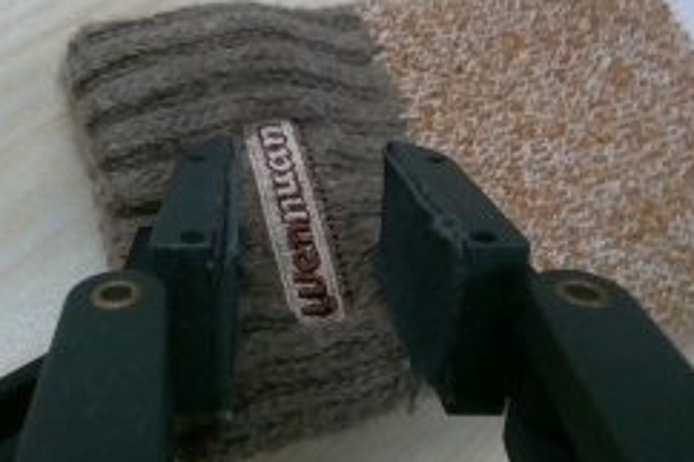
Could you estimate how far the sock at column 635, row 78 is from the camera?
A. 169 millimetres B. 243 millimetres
A.
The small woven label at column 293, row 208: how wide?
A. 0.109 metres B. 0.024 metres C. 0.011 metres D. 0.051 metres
C.
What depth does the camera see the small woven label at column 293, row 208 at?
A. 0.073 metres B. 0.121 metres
B.
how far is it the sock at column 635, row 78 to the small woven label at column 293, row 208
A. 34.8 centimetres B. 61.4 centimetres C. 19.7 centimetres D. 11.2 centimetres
D.
